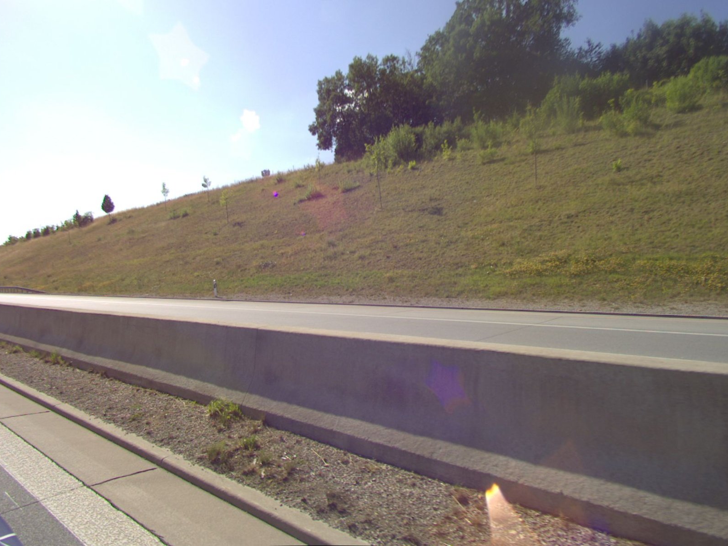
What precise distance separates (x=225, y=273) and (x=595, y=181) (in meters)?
24.5

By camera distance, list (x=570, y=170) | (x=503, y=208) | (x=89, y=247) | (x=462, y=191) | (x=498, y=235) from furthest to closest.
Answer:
1. (x=89, y=247)
2. (x=462, y=191)
3. (x=570, y=170)
4. (x=503, y=208)
5. (x=498, y=235)

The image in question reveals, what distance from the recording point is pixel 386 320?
13.0 metres

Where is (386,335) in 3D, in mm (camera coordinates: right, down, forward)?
(470, 1287, 9695)

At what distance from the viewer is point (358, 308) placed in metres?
18.9

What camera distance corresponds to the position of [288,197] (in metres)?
53.2

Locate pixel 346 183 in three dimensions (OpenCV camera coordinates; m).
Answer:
(-1.83, -8.69, 45.36)

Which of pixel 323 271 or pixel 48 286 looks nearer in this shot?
pixel 323 271

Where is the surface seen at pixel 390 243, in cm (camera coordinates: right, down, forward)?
(154, -171, 2719)

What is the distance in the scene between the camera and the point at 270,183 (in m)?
68.0

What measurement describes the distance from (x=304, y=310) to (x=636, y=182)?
1829 centimetres

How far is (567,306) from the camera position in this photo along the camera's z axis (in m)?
15.5

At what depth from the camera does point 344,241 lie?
3062 cm

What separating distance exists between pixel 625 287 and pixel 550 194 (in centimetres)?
1155

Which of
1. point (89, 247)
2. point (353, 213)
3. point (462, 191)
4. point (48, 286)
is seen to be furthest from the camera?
point (89, 247)

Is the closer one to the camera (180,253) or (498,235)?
(498,235)

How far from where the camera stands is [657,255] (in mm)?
17250

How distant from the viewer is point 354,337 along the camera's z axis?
9.37m

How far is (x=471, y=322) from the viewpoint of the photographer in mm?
12014

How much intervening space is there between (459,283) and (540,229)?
18.1 feet

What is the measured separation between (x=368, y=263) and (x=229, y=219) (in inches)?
1255

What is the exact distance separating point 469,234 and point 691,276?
10.5 metres
